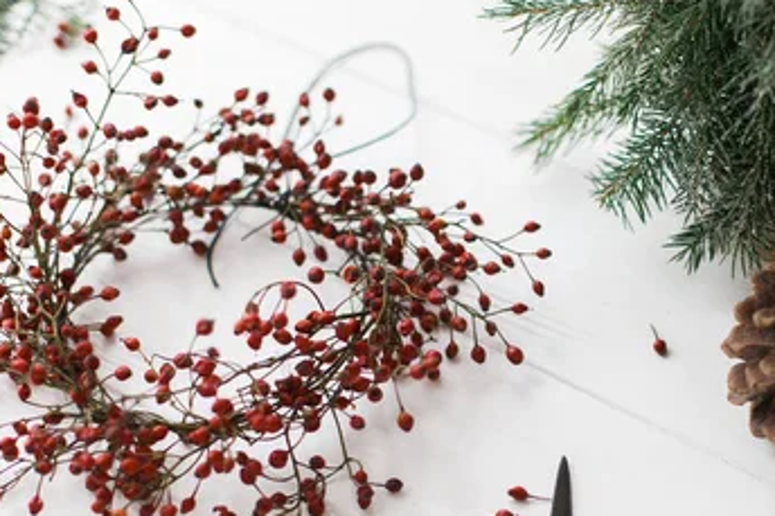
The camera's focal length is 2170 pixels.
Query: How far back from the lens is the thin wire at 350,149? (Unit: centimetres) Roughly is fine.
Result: ~80 centimetres
